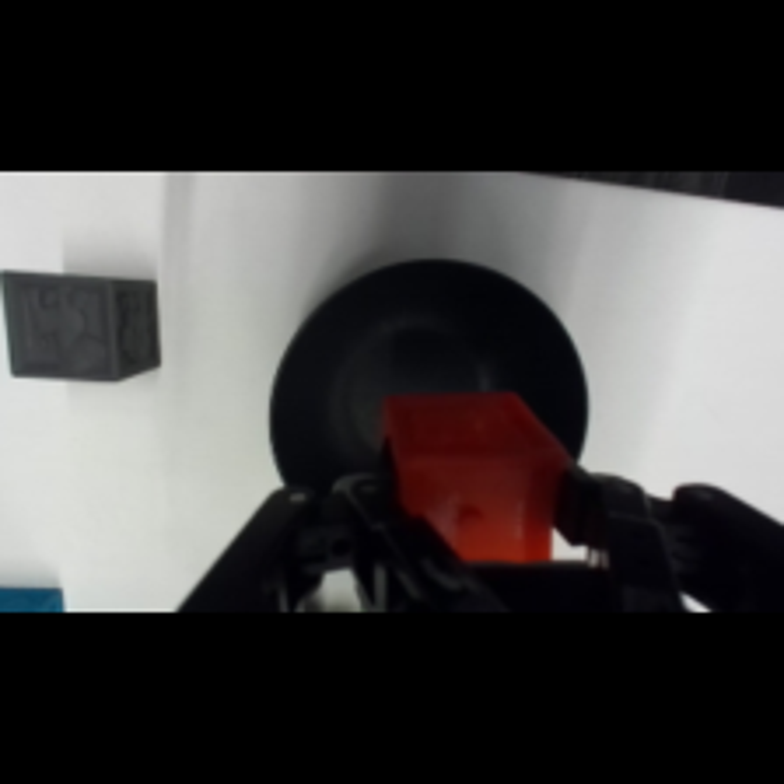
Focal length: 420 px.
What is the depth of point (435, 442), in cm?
13.4
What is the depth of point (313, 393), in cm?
26.3
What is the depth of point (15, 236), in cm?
25.3
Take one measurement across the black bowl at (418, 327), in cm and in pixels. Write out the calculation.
Actual span ≈ 16.1 cm
Opposite edges: (276, 387), (572, 350)
Span in the image = √((572 − 276)² + (387 − 350)²) = 298 px
